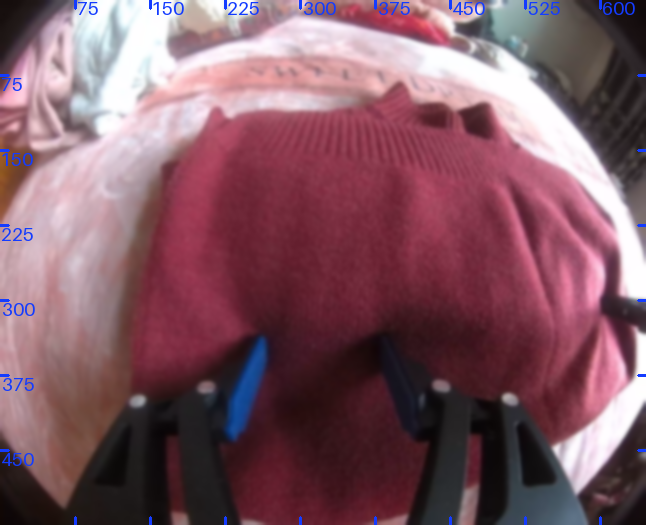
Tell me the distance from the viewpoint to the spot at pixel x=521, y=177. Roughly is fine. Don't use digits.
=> one hundred fifty-two millimetres
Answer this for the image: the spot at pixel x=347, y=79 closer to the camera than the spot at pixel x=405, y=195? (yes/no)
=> no
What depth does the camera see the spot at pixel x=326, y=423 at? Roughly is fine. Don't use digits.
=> ninety-six millimetres
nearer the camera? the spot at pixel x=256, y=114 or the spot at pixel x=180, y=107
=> the spot at pixel x=256, y=114
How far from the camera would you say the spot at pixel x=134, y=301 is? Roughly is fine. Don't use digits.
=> one hundred thirty millimetres
